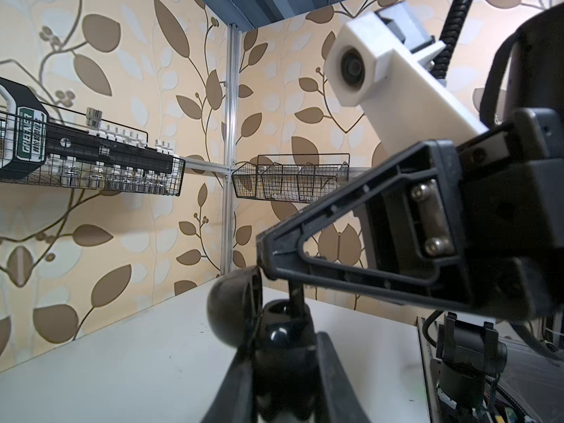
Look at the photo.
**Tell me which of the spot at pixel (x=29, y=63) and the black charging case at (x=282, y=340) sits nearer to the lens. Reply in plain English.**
The nearer one is the black charging case at (x=282, y=340).

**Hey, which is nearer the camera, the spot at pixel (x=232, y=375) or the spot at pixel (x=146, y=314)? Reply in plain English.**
Pretty sure it's the spot at pixel (x=232, y=375).

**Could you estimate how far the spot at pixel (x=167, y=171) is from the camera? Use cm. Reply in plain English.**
56.4 centimeters, roughly.

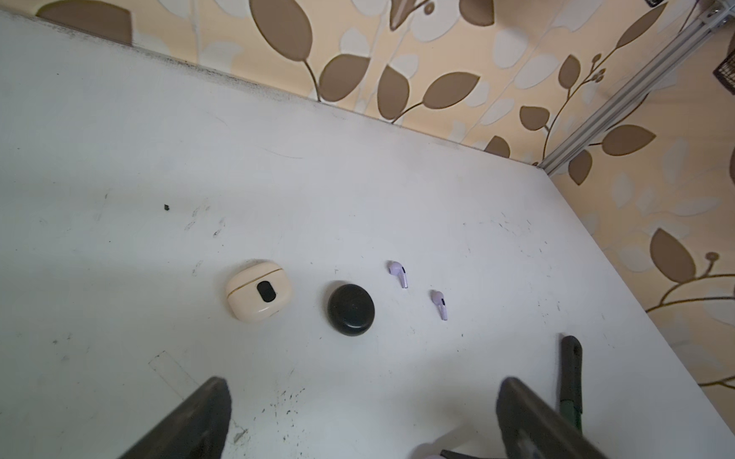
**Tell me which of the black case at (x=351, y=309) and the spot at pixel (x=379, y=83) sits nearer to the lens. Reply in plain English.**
The nearer one is the black case at (x=351, y=309).

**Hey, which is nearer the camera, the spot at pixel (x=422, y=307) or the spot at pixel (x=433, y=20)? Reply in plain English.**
Pretty sure it's the spot at pixel (x=422, y=307).

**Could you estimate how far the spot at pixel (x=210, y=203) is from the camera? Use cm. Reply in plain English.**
29.6 centimeters, roughly.

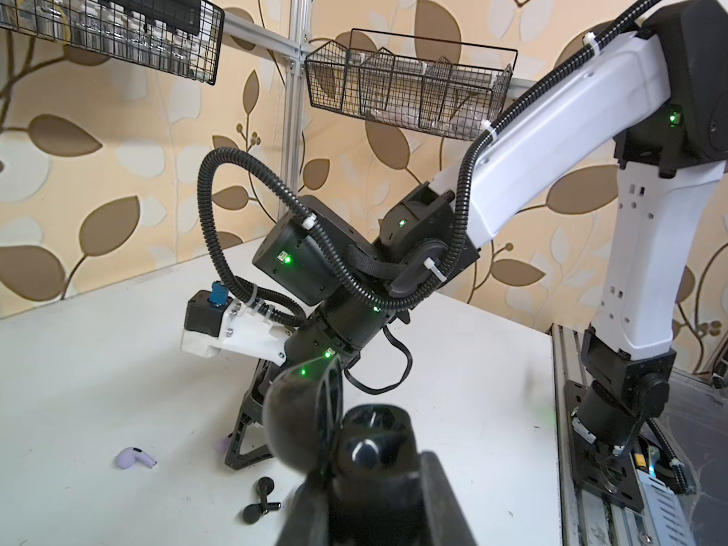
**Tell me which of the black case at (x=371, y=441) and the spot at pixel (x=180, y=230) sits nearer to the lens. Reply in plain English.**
The nearer one is the black case at (x=371, y=441).

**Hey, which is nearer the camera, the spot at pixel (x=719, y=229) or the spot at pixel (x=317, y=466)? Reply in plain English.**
Pretty sure it's the spot at pixel (x=317, y=466).

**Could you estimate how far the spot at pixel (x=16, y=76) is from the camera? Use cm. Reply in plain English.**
43.9 centimeters, roughly.

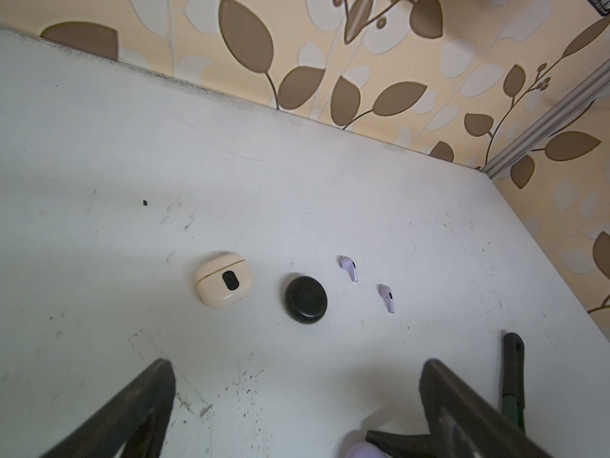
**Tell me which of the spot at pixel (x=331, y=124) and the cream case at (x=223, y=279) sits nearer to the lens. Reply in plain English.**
The nearer one is the cream case at (x=223, y=279).

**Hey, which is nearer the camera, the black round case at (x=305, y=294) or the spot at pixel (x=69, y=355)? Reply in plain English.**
Pretty sure it's the spot at pixel (x=69, y=355).

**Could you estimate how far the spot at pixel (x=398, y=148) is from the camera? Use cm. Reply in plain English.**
61.8 centimeters, roughly.

